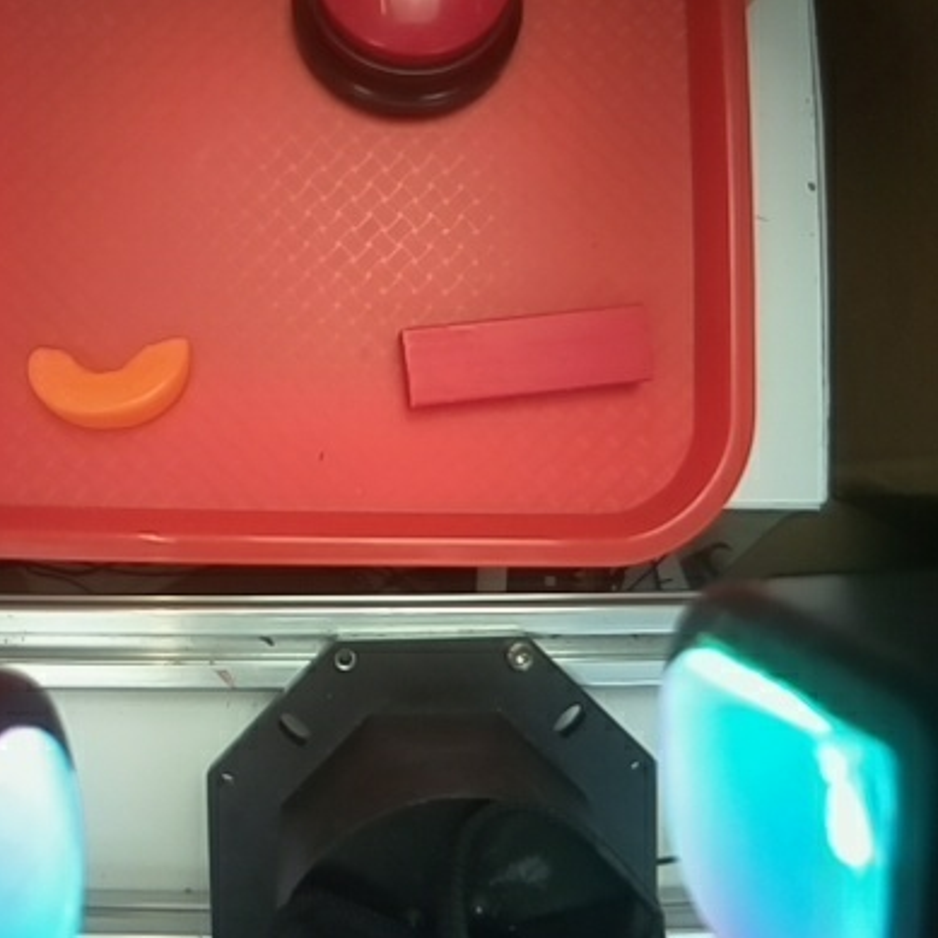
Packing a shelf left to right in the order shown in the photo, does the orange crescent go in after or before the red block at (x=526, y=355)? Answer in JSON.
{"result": "before"}
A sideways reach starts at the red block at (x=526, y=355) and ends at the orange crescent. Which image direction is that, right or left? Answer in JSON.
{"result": "left"}
